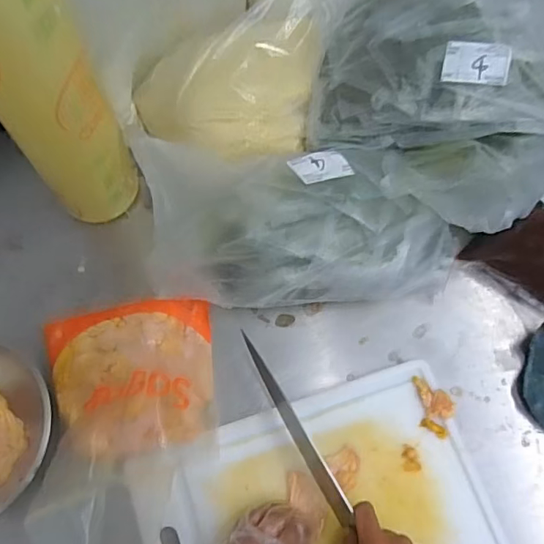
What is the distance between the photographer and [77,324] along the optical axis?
0.546 meters

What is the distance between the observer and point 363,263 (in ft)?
1.743

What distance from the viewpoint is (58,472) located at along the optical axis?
0.452 m

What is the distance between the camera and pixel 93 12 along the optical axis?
507mm

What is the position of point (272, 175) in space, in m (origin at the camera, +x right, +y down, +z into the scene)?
(-0.003, -0.087, 0.512)

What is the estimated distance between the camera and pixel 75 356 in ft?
1.690

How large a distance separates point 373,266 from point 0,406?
42.6 cm

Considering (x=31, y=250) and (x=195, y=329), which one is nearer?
(x=195, y=329)

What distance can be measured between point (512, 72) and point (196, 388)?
44.0 centimetres

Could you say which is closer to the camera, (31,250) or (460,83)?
(460,83)

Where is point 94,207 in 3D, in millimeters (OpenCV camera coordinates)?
(-209, -68, 590)

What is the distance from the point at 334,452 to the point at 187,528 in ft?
0.564

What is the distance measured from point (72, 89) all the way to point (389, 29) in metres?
0.335

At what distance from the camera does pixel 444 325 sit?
58.6 centimetres

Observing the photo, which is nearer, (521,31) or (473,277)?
(521,31)

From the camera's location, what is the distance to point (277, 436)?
512 mm

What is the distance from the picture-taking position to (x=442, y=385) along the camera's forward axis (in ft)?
1.795

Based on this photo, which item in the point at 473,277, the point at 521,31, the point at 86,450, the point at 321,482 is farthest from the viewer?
the point at 473,277

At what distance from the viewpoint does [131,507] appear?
1.581ft

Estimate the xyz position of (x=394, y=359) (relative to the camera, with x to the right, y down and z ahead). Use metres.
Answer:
(0.136, 0.104, 0.565)

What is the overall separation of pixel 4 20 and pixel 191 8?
0.909ft

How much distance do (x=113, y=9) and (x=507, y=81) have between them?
38.3cm

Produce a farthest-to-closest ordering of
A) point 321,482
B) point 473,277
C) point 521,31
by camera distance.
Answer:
point 473,277 → point 521,31 → point 321,482
